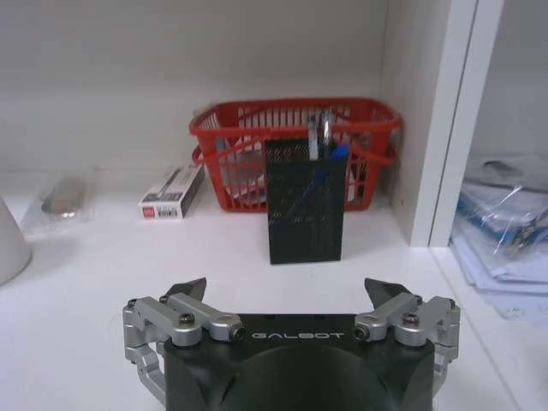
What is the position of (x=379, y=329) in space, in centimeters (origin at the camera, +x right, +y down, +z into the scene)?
(4.0, 4.4, 12.1)

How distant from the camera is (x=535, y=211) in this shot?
320 mm

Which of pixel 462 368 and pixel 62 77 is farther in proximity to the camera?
pixel 62 77

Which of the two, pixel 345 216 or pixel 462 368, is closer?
pixel 462 368

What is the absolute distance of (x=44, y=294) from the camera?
12.37 inches

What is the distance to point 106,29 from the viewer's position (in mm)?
505

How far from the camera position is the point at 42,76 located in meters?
0.550

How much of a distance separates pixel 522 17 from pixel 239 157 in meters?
0.425

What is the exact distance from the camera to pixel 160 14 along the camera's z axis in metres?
0.488

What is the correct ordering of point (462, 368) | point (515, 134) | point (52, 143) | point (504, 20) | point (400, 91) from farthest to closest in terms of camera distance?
1. point (52, 143)
2. point (515, 134)
3. point (504, 20)
4. point (400, 91)
5. point (462, 368)

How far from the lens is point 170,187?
0.468m

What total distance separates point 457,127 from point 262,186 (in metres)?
0.214

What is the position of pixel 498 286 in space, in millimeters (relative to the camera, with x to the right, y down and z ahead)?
(196, 67, 285)

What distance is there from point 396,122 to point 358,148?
0.055m

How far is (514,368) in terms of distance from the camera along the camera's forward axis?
0.224 meters

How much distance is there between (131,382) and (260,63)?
17.47 inches

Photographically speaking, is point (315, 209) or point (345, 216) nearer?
point (315, 209)

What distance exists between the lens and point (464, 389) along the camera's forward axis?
0.214 meters

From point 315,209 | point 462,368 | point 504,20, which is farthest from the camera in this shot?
point 504,20

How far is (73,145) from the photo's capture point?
602mm

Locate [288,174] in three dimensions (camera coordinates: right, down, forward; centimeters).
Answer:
(1.7, -3.0, 29.4)

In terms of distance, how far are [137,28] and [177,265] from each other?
377 millimetres

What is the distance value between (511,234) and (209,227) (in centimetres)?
31.7
